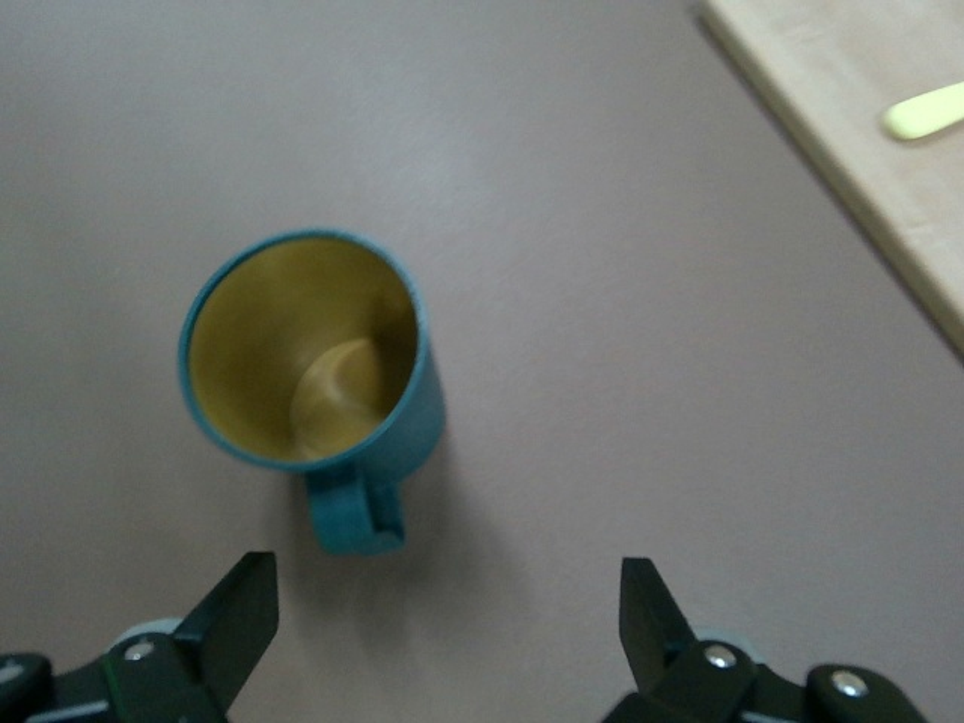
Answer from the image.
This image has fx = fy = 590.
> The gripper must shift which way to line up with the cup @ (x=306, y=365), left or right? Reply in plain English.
The lateral correction needed for the cup @ (x=306, y=365) is to the left.
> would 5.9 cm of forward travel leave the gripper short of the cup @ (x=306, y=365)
yes
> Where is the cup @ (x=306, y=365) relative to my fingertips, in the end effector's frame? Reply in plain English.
Using the gripper's own axes, the move from the fingertips to the cup @ (x=306, y=365) is 7.6 cm left, 5.3 cm up and 12.0 cm forward.
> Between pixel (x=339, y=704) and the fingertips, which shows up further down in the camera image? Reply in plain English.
Pixel (x=339, y=704) is further down in the camera image.
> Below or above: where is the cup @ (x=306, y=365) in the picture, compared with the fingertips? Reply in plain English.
The cup @ (x=306, y=365) appears above the fingertips in the picture.
